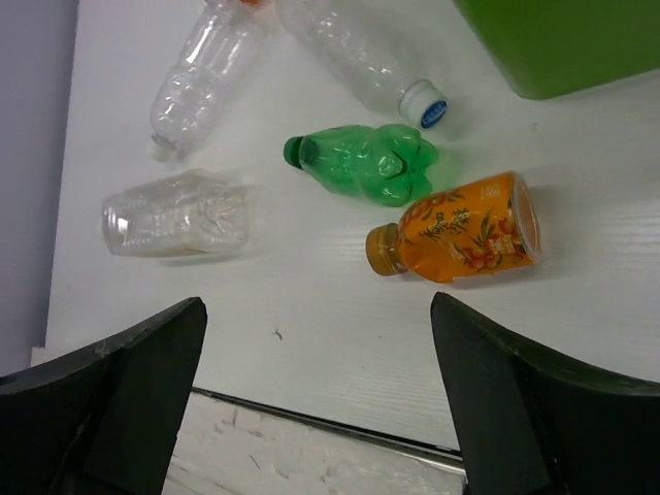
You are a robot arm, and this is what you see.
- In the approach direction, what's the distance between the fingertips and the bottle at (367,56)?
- 24.0 cm
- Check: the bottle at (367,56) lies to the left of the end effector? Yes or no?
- no
